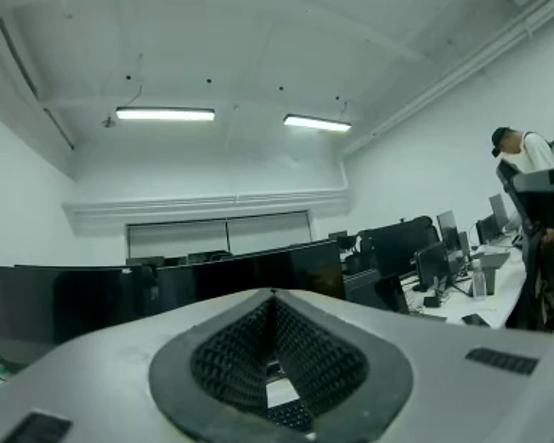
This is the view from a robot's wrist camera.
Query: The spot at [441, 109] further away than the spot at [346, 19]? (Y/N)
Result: Y
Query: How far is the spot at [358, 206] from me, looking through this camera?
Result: Roughly 4.53 m from the viewpoint.
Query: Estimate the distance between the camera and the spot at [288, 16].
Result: About 1.71 m from the camera.
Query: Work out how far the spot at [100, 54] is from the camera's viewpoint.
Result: Close to 1.59 m.
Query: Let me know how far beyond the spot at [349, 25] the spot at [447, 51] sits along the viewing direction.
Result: The spot at [447, 51] sits 0.30 m further back.
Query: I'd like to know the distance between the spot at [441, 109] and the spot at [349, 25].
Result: roughly 2.00 m
